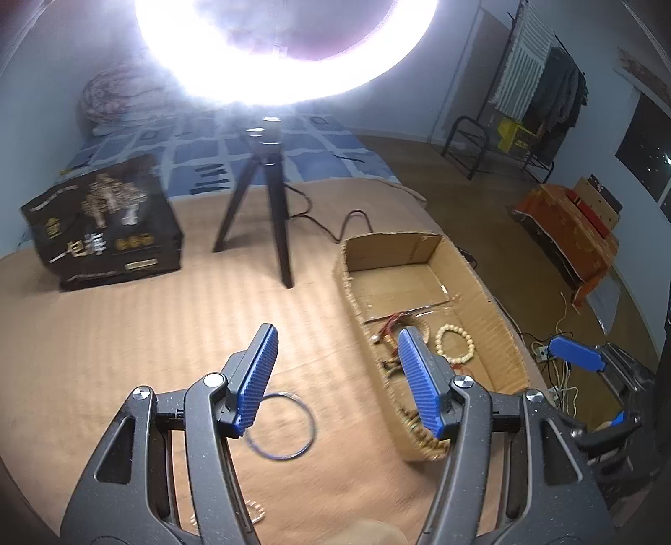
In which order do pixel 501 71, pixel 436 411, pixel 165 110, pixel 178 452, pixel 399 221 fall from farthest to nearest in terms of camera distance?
1. pixel 501 71
2. pixel 165 110
3. pixel 399 221
4. pixel 178 452
5. pixel 436 411

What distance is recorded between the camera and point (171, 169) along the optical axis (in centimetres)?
47.5

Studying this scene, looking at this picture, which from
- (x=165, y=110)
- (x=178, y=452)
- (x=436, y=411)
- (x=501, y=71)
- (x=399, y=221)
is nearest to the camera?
(x=436, y=411)

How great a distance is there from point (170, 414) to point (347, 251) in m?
0.282

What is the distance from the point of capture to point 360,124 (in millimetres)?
1605

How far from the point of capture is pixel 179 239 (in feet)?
1.026

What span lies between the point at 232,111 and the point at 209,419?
3.244ft

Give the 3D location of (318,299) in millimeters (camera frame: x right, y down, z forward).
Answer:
(-23, 44, 325)

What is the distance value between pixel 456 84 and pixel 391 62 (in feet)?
6.517

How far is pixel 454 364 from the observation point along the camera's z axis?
0.282 metres

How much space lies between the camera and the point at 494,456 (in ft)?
0.684

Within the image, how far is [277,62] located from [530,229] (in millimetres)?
1664

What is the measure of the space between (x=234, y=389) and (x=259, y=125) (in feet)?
0.793

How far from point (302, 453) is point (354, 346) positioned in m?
0.136

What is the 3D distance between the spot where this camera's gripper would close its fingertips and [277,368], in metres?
0.158

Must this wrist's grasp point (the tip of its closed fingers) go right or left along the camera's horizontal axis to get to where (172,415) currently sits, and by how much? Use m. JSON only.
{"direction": "left", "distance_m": 0.053}

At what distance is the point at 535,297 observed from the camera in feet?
2.985

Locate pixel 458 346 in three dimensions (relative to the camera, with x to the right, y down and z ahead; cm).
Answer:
(16.2, 10.8, 30.5)

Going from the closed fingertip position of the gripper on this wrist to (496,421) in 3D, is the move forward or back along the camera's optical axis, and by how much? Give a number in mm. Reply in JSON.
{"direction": "back", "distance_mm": 69}

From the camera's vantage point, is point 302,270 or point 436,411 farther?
point 302,270

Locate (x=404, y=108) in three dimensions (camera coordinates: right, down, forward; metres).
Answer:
(0.493, -1.134, 1.592)

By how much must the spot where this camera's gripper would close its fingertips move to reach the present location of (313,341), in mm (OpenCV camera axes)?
(-26, 52, 155)

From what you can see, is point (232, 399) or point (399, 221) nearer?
point (232, 399)

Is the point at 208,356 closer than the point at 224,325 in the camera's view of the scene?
Yes

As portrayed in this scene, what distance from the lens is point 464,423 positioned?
0.186ft

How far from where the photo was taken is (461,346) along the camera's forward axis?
306mm

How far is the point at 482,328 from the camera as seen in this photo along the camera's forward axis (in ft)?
0.977
